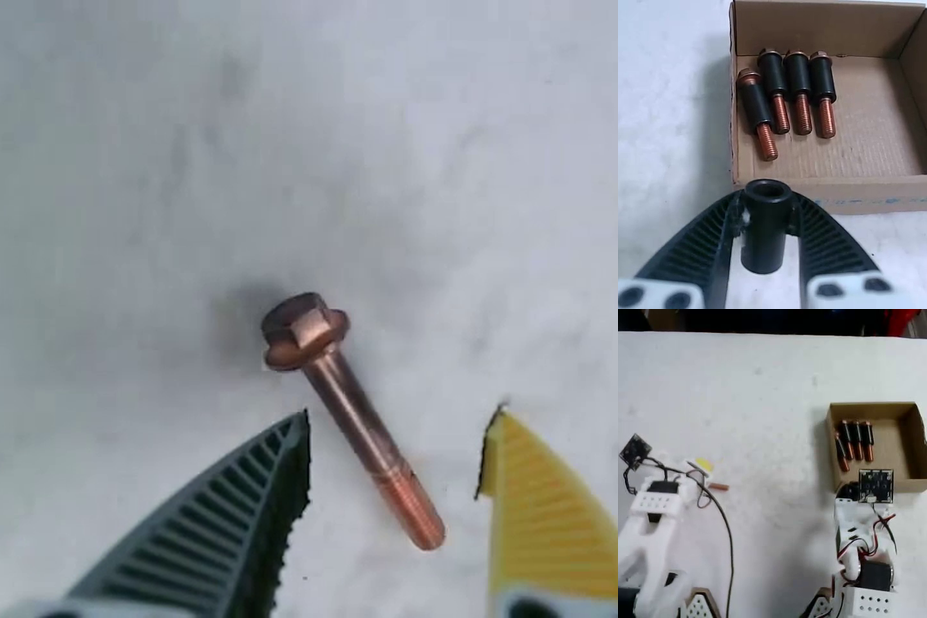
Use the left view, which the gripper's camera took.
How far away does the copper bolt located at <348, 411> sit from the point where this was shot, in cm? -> 13.9 cm
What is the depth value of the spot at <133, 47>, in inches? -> 4.9 in
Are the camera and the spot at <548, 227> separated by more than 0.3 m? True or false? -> False
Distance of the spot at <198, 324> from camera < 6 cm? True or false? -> False
